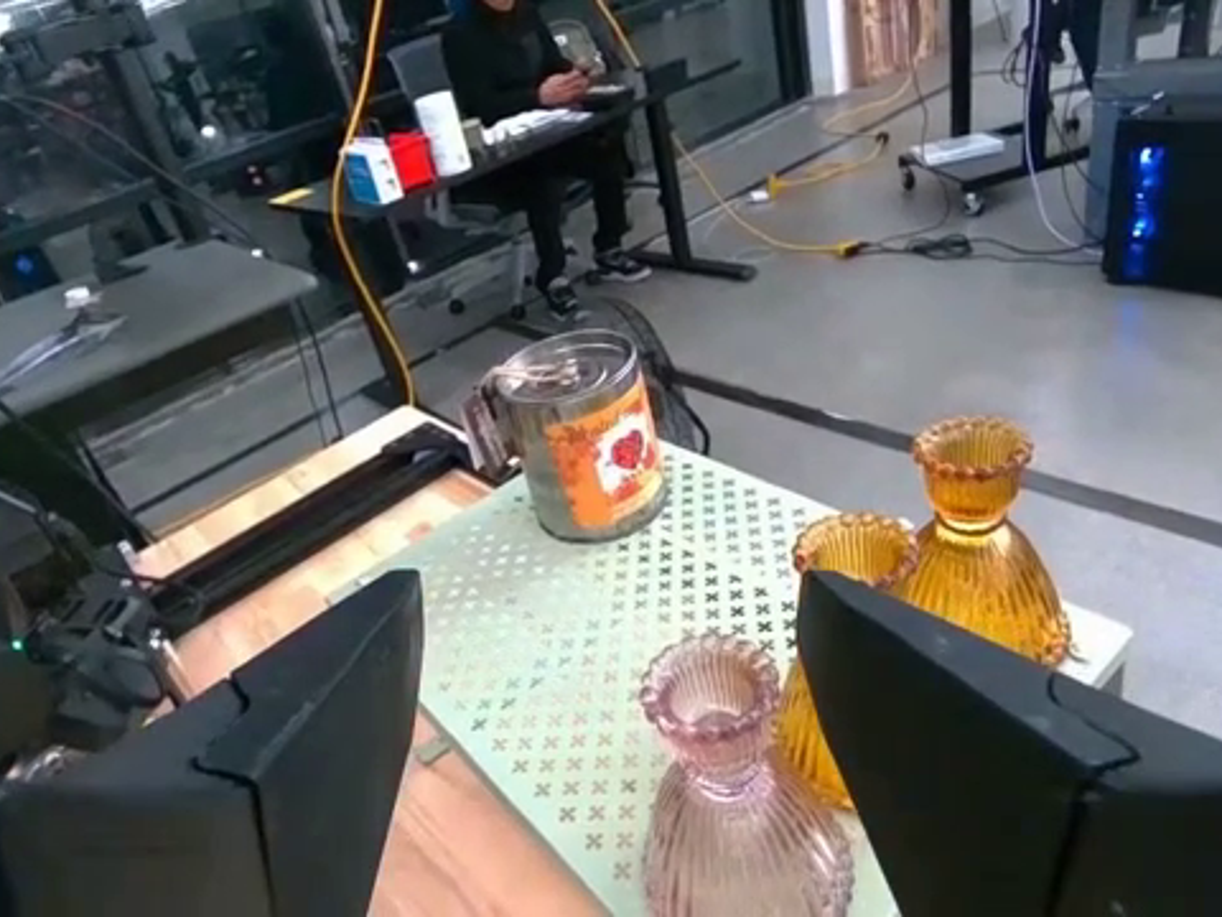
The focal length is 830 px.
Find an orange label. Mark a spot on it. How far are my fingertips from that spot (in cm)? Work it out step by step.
Where the fingertips would meet: pixel (628, 598), depth ≈ 10.9 cm
Orange label: pixel (602, 444), depth ≈ 41.4 cm
Forward = object depth − fingertip depth = 41.4 − 10.9 = 30.5 cm
Right of the fingertips ≈ 1.6 cm
Down from the fingertips ≈ -2.5 cm
Straight-line distance = √(forward² + right² + down²) = √(30.5² + 1.6² + (-2.5)²) = 30.6 cm
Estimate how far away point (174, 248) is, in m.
1.408
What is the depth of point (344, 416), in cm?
305.6
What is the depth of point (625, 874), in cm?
28.3
